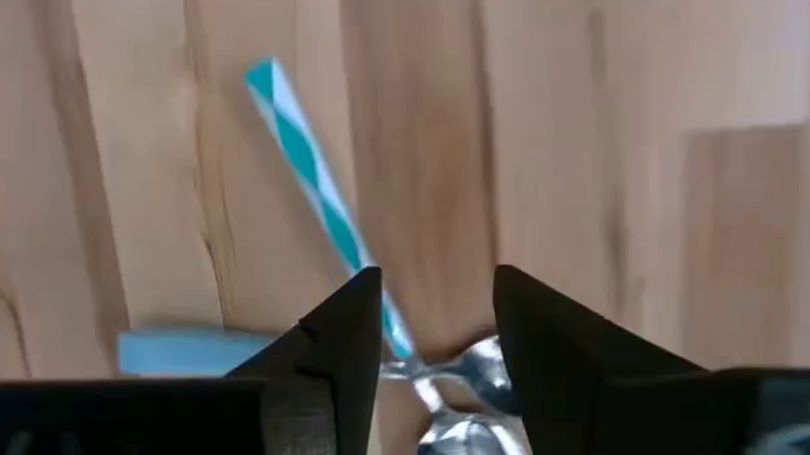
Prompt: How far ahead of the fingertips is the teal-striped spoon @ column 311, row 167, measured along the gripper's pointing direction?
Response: approximately 3.7cm

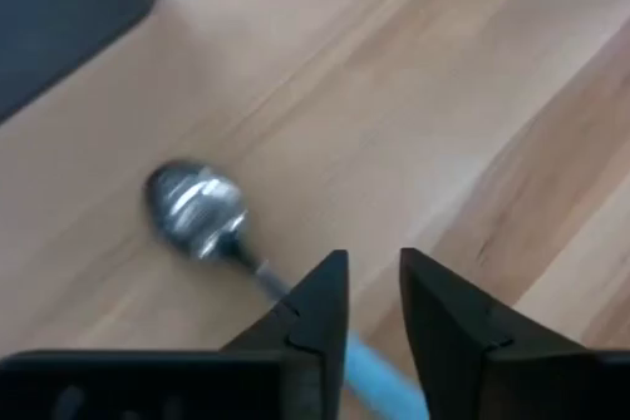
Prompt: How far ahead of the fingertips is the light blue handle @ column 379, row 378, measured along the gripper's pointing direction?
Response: approximately 1.3cm

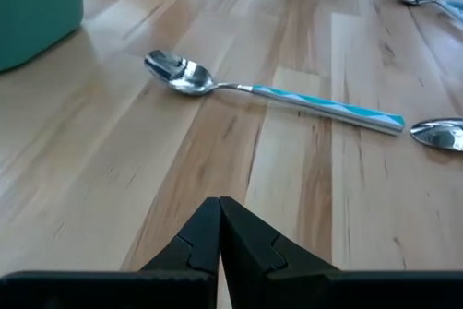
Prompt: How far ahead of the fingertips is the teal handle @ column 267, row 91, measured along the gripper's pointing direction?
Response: approximately 11.3cm

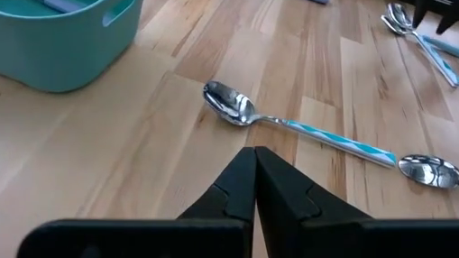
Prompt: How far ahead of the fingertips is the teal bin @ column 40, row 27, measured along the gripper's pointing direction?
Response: approximately 8.0cm

